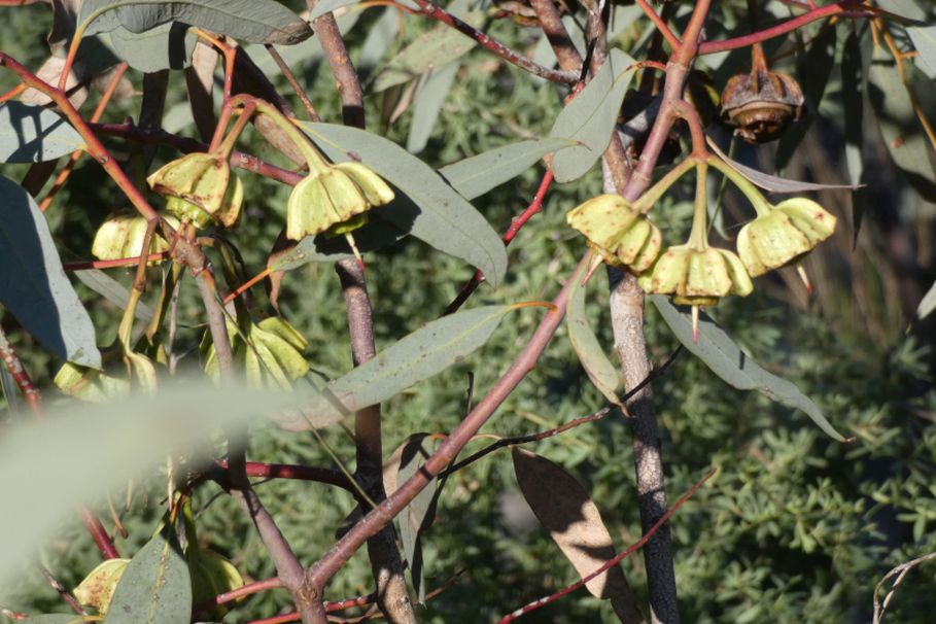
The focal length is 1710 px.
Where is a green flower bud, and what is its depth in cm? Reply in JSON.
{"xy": [697, 275], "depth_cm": 38.7}
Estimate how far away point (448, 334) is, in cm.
44.0
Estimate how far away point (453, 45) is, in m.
0.597
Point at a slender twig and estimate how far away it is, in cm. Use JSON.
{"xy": [450, 441], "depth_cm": 40.7}
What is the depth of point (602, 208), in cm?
38.9
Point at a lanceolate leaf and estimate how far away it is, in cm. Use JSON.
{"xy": [401, 366], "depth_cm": 43.0}
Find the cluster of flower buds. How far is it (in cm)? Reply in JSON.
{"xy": [696, 255], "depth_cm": 38.9}
